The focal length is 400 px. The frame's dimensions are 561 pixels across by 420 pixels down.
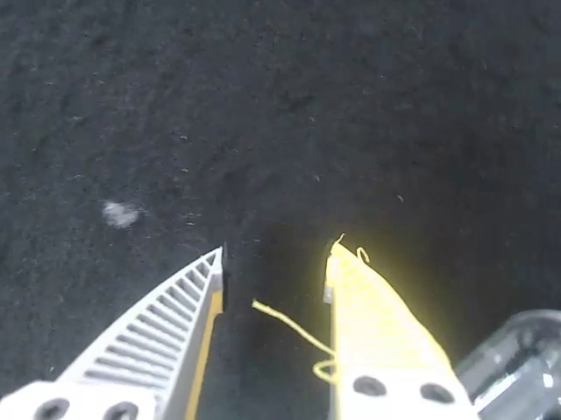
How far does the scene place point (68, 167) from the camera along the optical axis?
155 millimetres

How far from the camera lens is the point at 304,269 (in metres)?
0.153

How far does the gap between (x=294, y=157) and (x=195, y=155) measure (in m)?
0.039

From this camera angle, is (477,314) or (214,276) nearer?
(214,276)

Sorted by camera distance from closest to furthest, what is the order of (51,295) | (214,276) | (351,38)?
(214,276) → (51,295) → (351,38)

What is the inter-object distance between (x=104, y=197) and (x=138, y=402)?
103 mm

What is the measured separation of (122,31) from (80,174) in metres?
0.061

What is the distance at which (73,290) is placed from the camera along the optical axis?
148 millimetres

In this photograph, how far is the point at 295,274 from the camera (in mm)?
153

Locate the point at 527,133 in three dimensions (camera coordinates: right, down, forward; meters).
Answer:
(0.106, -0.030, 0.165)

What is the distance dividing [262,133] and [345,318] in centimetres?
8.7

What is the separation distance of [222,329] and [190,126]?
0.080m

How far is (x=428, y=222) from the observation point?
0.518ft

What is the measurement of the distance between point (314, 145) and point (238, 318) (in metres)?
0.074

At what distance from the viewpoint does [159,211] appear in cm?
15.4

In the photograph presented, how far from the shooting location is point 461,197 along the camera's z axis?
0.525ft

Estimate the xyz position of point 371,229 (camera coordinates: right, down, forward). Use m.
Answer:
(0.040, 0.010, 0.156)

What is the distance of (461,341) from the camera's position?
0.498 ft

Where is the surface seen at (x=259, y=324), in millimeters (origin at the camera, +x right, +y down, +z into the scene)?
(-4, 45, 150)

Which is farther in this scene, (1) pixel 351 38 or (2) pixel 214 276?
(1) pixel 351 38

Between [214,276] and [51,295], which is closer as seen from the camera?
[214,276]

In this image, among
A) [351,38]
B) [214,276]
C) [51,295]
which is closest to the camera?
[214,276]

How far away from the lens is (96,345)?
0.082 meters
